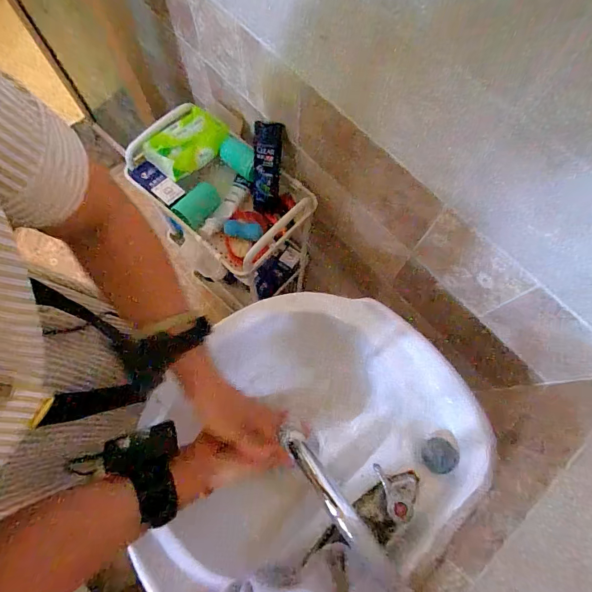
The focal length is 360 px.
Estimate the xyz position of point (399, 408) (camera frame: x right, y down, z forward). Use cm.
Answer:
(15.1, 16.4, 52.1)

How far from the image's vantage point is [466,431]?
47.2 centimetres

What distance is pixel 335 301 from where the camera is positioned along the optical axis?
57.1cm

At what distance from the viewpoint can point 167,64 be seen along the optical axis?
88.9 centimetres

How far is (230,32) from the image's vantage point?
0.659 m

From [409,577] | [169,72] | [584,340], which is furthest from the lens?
[169,72]

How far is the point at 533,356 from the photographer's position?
1.824ft

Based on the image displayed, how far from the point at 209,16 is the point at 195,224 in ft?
1.267

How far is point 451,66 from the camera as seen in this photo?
364mm

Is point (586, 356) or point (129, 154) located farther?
point (129, 154)

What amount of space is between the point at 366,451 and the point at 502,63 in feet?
1.572

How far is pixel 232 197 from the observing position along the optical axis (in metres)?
0.787

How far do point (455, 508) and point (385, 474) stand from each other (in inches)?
3.49

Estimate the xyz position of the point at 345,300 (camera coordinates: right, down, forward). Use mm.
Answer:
(78, 7, 566)

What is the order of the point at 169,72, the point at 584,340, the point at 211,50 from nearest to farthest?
the point at 584,340 → the point at 211,50 → the point at 169,72

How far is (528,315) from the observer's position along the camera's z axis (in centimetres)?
50.1

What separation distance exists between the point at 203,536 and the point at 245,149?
0.701 metres

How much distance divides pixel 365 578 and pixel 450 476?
0.158 metres

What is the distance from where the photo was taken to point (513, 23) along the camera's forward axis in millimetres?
291

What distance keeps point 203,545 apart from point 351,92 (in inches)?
25.78

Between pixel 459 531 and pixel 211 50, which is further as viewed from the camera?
pixel 211 50

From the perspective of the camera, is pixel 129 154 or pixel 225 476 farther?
pixel 129 154

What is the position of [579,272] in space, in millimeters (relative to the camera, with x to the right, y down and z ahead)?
(333, -28, 417)
